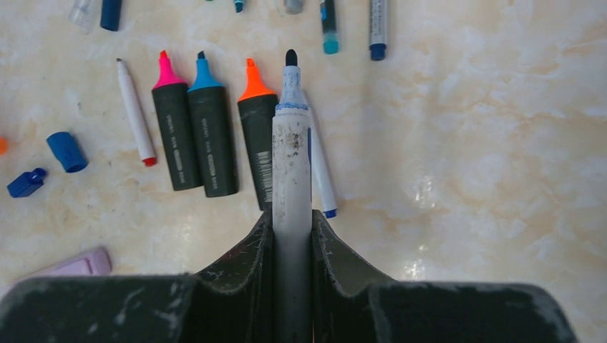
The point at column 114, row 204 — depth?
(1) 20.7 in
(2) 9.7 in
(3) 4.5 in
2

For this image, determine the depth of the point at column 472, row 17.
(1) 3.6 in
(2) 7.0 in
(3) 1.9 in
2

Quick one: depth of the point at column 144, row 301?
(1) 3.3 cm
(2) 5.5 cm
1

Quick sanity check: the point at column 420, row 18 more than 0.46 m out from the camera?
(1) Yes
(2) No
2

